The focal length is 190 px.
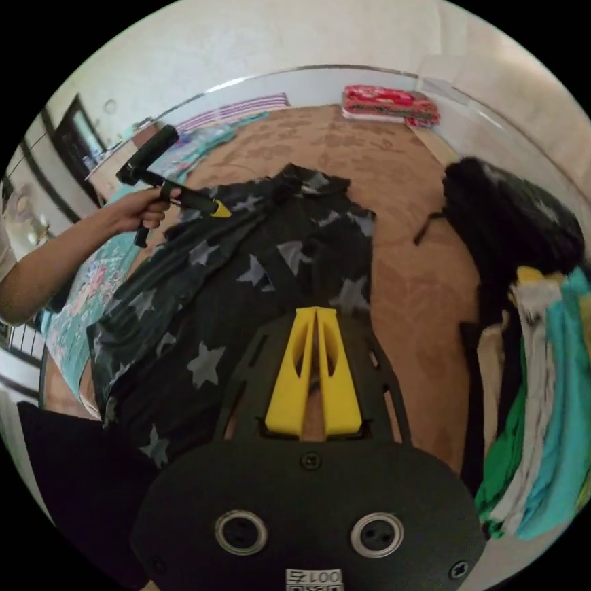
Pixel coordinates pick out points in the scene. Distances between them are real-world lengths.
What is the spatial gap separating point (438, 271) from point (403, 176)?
1.347ft

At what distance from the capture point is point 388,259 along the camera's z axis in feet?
1.235

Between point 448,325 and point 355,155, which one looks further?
point 355,155

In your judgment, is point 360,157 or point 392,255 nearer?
point 392,255

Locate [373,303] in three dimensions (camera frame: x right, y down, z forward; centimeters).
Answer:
(14.4, 1.4, 33.7)

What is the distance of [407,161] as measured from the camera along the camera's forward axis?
0.579 m

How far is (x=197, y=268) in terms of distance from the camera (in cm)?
44.6

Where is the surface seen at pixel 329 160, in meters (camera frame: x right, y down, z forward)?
(0.121, -0.518, 0.628)

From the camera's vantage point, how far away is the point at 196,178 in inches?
30.36

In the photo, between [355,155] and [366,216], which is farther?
[355,155]

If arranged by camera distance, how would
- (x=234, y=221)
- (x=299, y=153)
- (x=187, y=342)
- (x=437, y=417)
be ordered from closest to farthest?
(x=437, y=417), (x=187, y=342), (x=234, y=221), (x=299, y=153)

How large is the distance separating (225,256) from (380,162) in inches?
25.54

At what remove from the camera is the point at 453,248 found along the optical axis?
0.359m

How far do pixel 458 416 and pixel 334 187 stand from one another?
2.028 ft

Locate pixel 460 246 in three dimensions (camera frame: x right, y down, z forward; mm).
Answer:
(402, -133, 357)

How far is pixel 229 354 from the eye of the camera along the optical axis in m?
0.331

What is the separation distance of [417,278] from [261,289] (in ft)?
1.052

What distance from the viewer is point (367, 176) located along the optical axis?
0.543 metres

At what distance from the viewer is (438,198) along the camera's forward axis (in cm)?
45.2

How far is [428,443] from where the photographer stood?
20.1 cm

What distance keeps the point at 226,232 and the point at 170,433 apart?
1.581ft

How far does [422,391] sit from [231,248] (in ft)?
1.650

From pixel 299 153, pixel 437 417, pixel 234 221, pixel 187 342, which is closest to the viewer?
pixel 437 417
